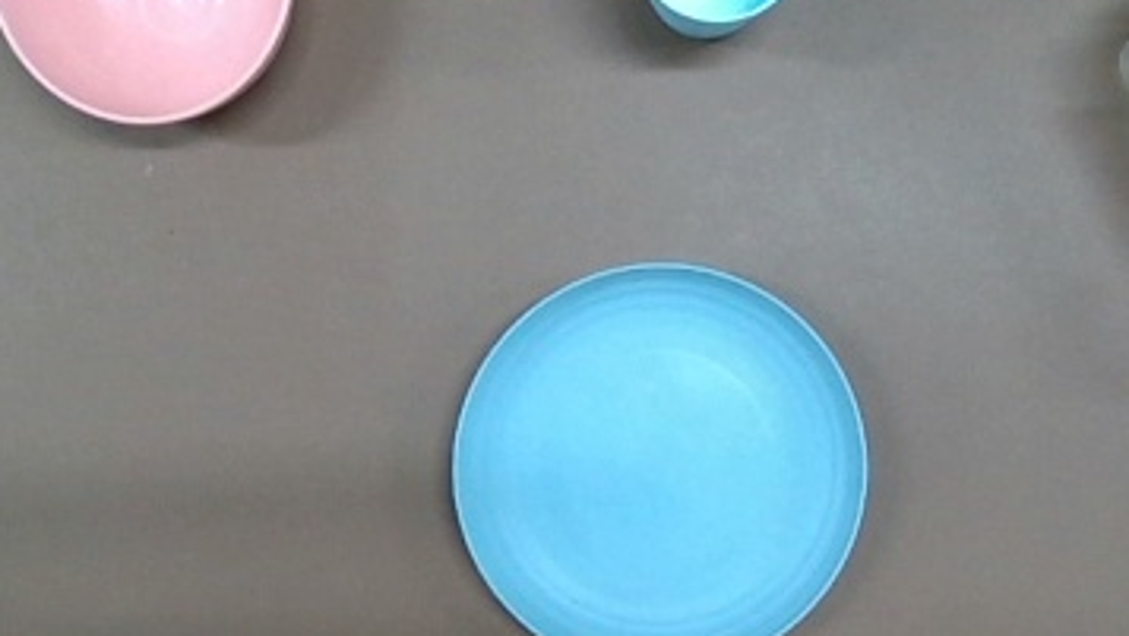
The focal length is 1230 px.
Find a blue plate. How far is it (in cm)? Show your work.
Pixel: (656, 428)
Endpoints: (453, 469), (864, 469)
Size in pixels = 864 - 453 = 411 px
True size ~ 20.2 cm
Depth = focal length * true size / size in pixels = 1230 * 20.2 / 411 = 60.5 cm
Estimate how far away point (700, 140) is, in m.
0.593
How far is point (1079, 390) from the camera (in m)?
0.605
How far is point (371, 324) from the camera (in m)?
0.606
